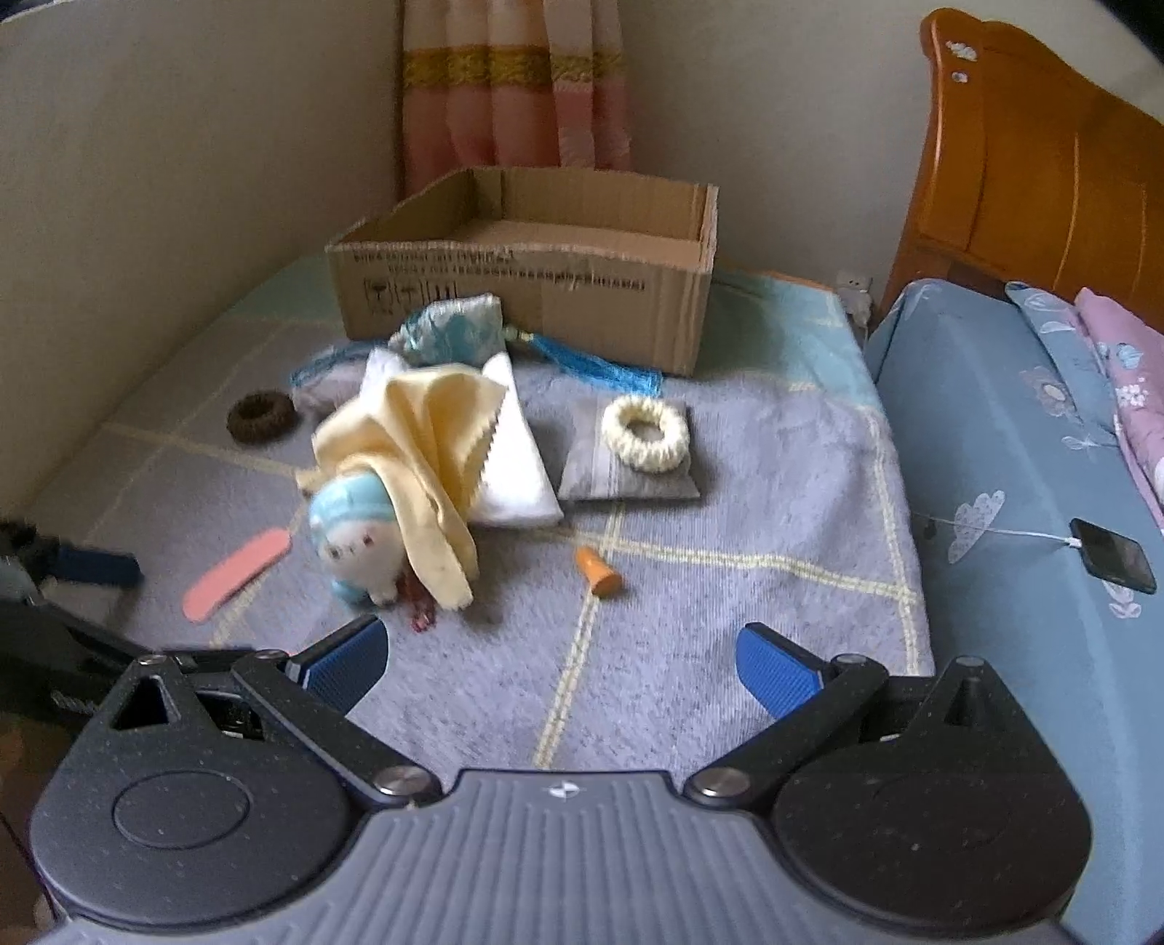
Q: If a sideways scanning beam hits the brown scrunchie at (264, 415) after the cream scrunchie at (640, 454), is it travelling toward the left or right?
A: left
Q: If a tool must reach the brown scrunchie at (264, 415) from the side not facing the cream scrunchie at (640, 454), is that right or left, from the camera's view?
A: left
